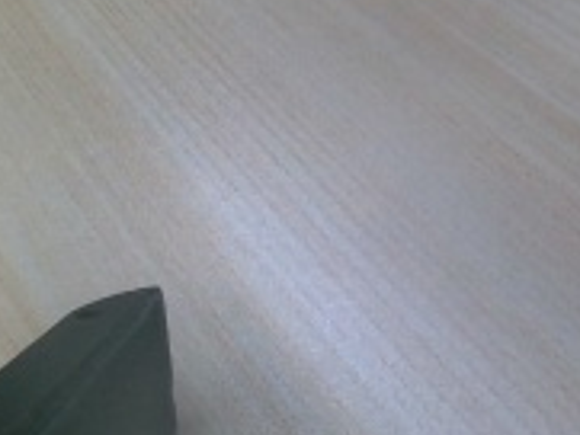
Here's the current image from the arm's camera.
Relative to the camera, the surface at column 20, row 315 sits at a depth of 5 inches.
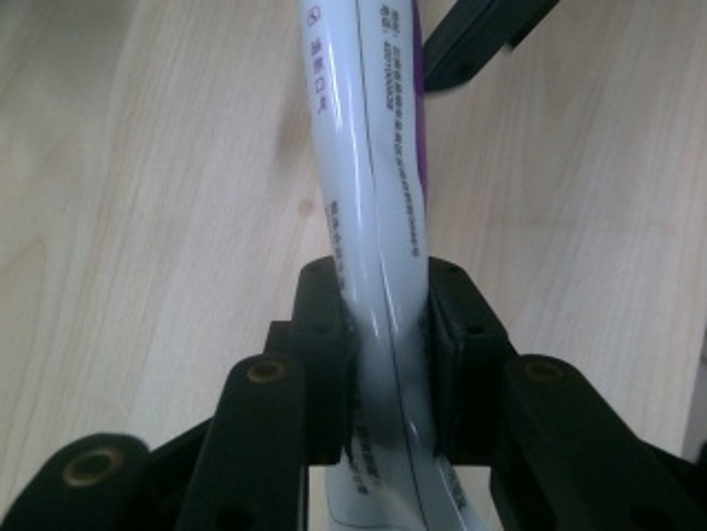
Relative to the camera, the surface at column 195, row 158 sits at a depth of 7 inches.
